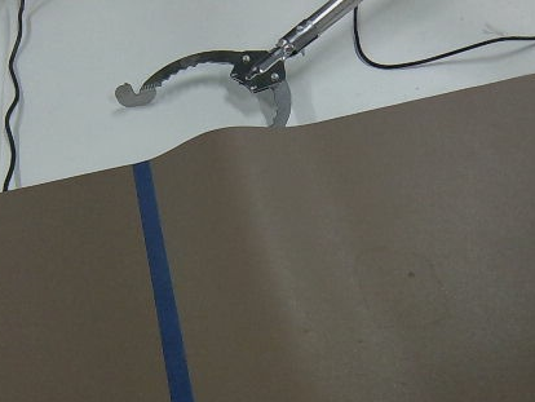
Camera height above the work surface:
37.5 cm
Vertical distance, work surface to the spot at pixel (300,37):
4.2 cm
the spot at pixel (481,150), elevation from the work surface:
12.0 cm
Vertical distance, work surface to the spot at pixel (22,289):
11.6 cm
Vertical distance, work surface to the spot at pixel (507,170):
12.0 cm
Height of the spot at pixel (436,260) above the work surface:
12.0 cm
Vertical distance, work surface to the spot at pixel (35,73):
0.0 cm
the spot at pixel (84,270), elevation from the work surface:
11.6 cm
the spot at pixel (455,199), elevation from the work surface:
11.9 cm
